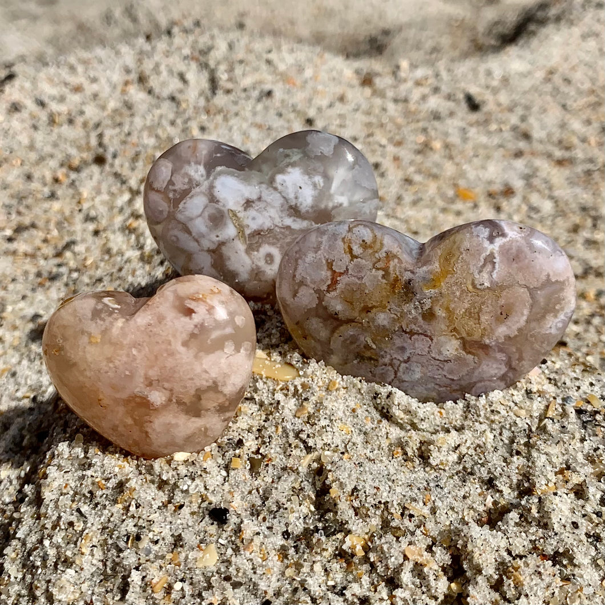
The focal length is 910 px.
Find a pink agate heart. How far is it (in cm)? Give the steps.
Position in the image: (426, 302)
Opposite edges: (279, 298), (572, 310)
Size in the image = sqrt((572 - 279)^2 + (310 - 298)^2) = 293 px
Actual size ≈ 5.3 cm
Distance = focal length * actual size / size in the image = 910 * 5.3 / 293 = 16.5 cm
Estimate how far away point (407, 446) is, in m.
0.164
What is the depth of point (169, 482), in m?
0.159
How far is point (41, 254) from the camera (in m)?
0.216
